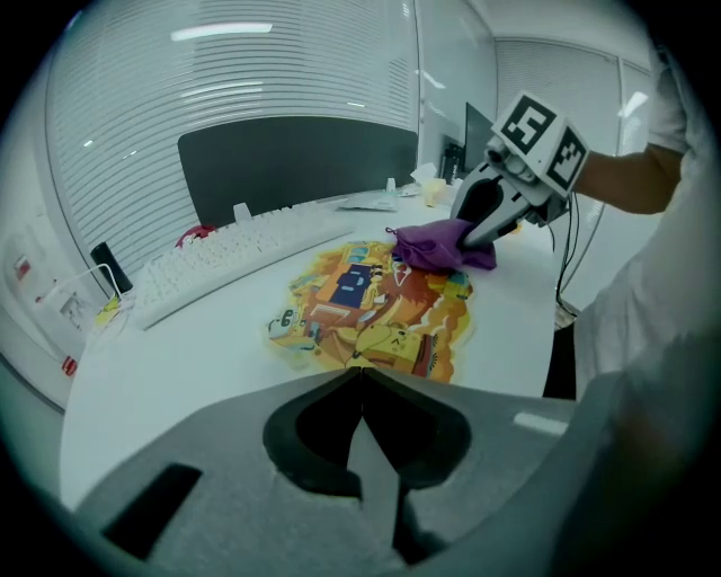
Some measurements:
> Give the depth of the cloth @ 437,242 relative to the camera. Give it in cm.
20 centimetres
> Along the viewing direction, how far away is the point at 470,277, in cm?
20 centimetres
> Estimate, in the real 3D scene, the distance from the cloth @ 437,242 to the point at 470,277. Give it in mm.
63 millimetres
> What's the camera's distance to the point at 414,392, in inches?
3 inches
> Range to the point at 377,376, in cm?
10 centimetres
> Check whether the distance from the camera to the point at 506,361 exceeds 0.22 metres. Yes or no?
no
